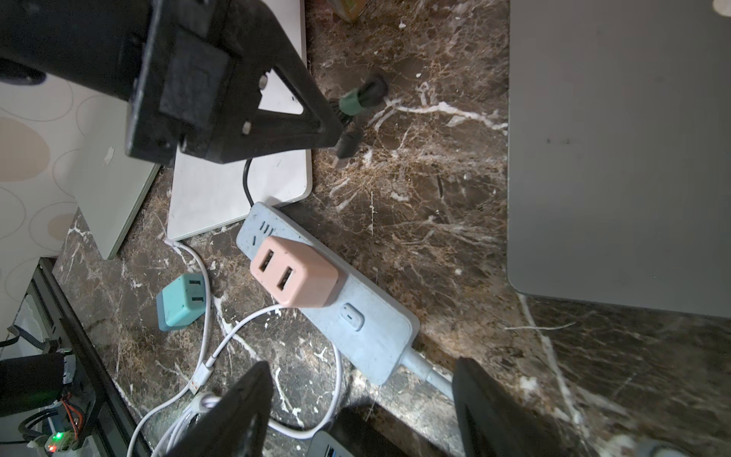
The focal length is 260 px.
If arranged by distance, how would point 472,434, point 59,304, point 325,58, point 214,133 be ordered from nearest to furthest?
point 472,434, point 214,133, point 325,58, point 59,304

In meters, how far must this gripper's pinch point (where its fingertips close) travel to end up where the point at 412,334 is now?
0.07

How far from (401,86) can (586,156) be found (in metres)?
0.14

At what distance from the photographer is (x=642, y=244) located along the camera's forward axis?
0.413 ft

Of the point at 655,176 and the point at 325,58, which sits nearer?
the point at 655,176

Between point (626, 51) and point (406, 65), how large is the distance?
0.14 metres

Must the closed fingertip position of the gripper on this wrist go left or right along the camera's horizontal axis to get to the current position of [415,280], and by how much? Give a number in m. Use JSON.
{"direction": "right", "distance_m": 0.037}

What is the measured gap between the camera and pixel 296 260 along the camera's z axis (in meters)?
0.14

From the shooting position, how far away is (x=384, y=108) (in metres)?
0.23

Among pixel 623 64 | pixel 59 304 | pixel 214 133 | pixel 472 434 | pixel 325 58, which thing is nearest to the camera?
pixel 472 434

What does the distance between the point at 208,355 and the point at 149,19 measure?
268 millimetres

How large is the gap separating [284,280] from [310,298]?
0.02 m

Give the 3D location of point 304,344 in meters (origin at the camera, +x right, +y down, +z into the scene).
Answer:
(-0.049, 0.092, 0.214)

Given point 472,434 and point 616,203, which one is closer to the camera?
point 472,434

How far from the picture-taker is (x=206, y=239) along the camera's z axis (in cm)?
29.8

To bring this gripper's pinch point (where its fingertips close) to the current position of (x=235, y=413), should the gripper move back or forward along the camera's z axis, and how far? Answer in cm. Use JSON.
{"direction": "back", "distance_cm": 2.6}

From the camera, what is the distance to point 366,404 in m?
0.18

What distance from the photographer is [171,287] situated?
0.871 ft

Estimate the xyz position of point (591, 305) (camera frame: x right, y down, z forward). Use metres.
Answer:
(0.125, 0.040, 0.140)

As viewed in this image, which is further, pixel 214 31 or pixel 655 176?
pixel 655 176

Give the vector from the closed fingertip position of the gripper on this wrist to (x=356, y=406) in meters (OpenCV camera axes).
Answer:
(-0.006, 0.071, 0.090)

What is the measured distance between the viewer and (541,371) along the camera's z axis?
14.4cm

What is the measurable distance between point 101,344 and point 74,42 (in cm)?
43.6

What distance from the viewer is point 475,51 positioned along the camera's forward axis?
7.82 inches

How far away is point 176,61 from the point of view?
92 millimetres

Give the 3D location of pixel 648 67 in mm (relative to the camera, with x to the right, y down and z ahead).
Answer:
(155, -81, 139)

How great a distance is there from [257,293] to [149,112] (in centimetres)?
18.3
